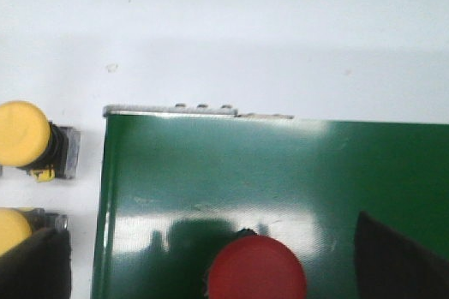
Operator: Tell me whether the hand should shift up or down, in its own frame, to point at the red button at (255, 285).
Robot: It's down.
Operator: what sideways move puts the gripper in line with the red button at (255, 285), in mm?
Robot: Maybe 16 millimeters right.
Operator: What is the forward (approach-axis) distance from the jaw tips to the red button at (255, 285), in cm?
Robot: The red button at (255, 285) is 2.6 centimeters ahead.
